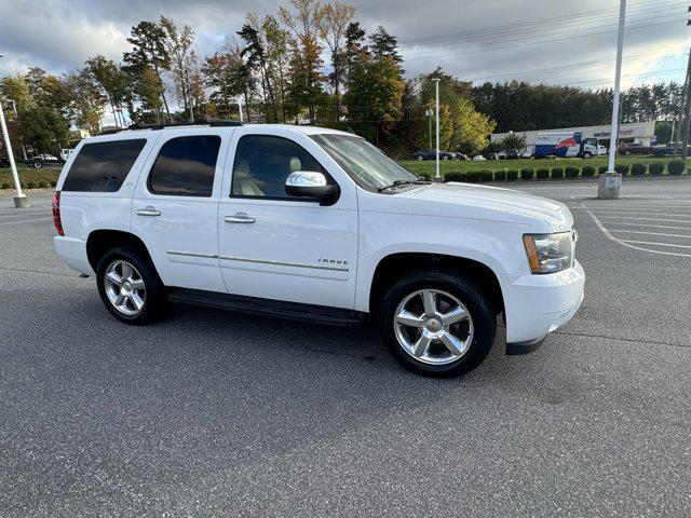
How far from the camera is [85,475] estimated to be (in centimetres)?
245

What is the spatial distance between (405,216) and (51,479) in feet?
8.76

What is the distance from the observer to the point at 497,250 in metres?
3.06

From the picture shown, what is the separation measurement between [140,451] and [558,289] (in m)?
2.86

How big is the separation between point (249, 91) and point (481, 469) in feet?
194

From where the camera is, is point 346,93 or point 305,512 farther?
point 346,93

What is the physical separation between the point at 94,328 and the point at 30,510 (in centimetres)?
274

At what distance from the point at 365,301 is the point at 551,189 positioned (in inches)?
852

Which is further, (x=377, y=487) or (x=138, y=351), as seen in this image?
(x=138, y=351)

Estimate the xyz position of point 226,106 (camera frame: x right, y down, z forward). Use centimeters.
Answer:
(-1460, -1870, 5447)

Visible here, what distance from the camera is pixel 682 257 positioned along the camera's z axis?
691 centimetres

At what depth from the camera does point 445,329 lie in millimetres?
3354

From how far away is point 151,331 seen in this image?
4.54 m

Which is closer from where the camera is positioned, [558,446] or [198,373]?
[558,446]

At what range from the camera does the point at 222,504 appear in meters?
2.22

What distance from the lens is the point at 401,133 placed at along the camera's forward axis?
69688 mm

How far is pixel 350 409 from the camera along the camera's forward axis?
3.05 metres

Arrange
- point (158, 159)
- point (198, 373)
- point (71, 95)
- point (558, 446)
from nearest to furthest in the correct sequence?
point (558, 446) < point (198, 373) < point (158, 159) < point (71, 95)

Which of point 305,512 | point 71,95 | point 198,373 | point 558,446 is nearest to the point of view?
point 305,512

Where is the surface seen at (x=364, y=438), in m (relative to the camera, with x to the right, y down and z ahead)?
(0.12, 1.10, 2.73)

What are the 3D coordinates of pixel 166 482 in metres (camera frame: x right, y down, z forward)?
(-0.96, 1.20, 2.38)

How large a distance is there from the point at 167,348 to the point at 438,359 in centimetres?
247

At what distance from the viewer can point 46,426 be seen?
2.91 m
